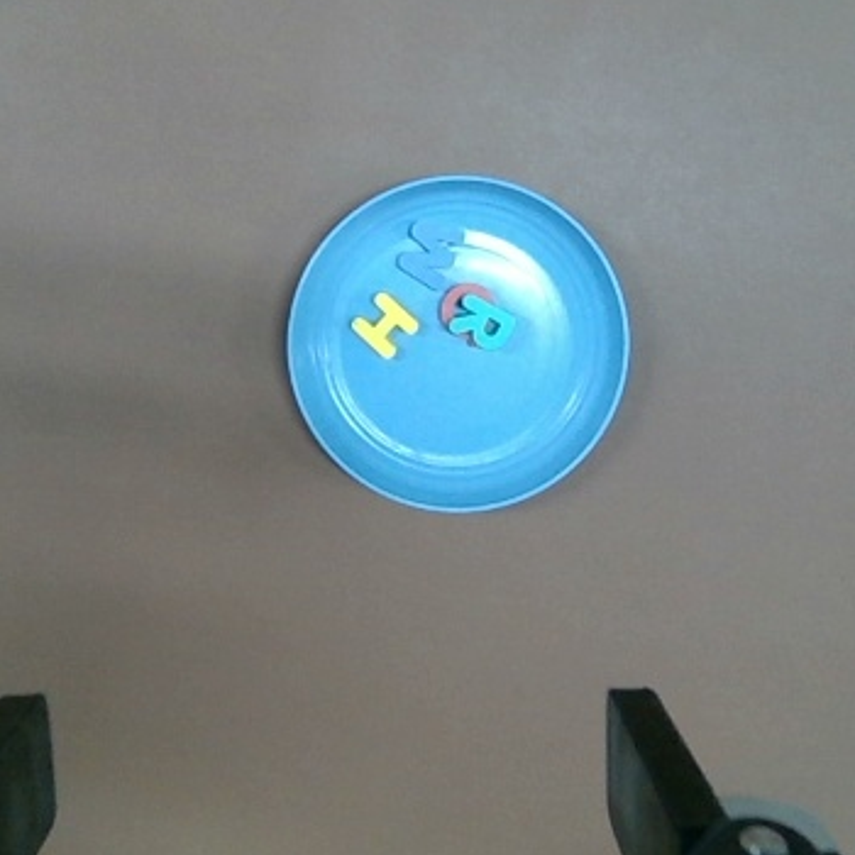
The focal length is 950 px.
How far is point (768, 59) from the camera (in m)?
0.54
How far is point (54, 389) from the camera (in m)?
0.59
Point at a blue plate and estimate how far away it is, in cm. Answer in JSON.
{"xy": [455, 343], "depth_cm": 56.5}
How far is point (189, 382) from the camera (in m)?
0.58
